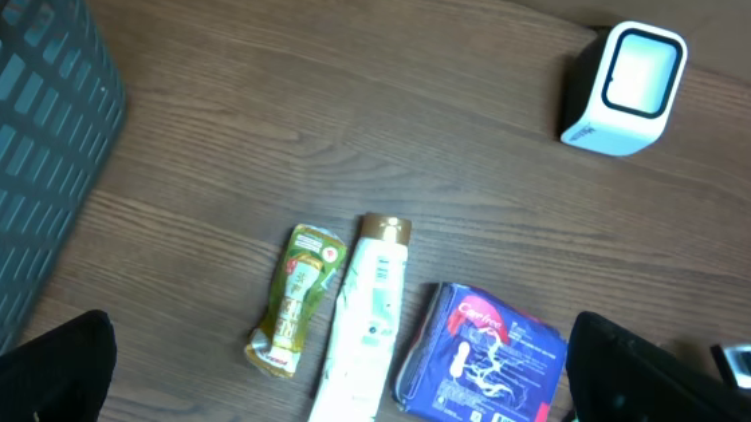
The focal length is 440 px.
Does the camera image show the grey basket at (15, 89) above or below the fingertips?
In the camera image, the grey basket at (15, 89) is above the fingertips.

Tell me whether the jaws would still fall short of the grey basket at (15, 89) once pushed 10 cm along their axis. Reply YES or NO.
YES

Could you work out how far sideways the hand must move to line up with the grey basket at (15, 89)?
Around 18.6 cm to the left.

